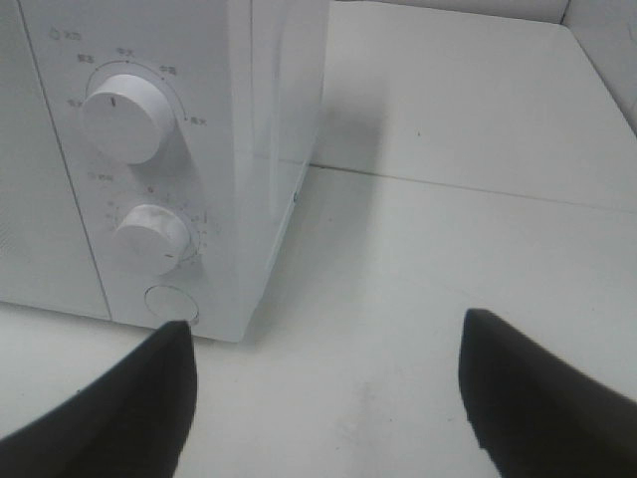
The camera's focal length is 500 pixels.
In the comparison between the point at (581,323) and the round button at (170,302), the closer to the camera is the round button at (170,302).
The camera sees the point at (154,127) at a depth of 217 mm.
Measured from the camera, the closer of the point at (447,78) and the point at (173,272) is the point at (173,272).
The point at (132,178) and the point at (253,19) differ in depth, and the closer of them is the point at (253,19).
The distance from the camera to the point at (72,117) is 240 mm.
